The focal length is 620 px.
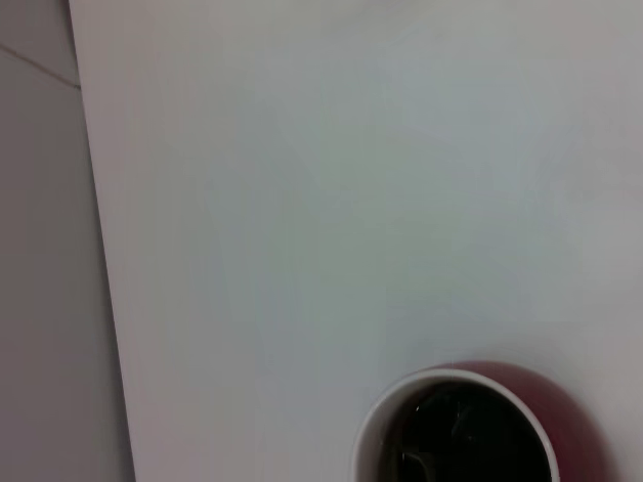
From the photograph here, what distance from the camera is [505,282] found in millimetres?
311

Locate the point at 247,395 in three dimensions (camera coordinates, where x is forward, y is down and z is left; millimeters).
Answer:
(376, 93, 45)

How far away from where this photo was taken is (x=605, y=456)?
273 mm

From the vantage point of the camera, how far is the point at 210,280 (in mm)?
411

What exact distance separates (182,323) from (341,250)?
126 mm

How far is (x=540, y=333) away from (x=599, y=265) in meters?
0.04

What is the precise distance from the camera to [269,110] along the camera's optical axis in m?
0.42

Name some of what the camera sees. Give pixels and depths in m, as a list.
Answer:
- red cup [566, 413]: 0.284 m

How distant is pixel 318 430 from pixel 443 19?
0.804 feet

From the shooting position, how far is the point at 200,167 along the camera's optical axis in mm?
440

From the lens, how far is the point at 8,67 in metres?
0.48

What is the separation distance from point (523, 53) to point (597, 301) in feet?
0.45

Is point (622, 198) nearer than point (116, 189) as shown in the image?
Yes

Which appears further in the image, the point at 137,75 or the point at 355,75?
the point at 137,75

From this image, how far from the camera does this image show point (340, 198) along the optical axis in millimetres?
373

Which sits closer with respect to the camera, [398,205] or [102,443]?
[398,205]

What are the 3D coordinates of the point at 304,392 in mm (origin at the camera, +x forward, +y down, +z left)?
(356, 87, 10)

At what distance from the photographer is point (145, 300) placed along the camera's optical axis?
43.8 centimetres
